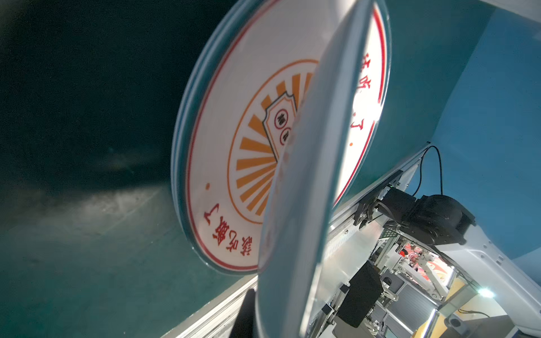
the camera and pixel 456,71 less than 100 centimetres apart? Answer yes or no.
yes
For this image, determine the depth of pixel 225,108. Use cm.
9.1 centimetres
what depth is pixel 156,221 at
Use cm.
12.1 centimetres
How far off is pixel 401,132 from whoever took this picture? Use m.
0.358 metres
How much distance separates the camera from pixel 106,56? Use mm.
72 millimetres
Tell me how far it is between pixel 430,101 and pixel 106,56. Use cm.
51.3 centimetres
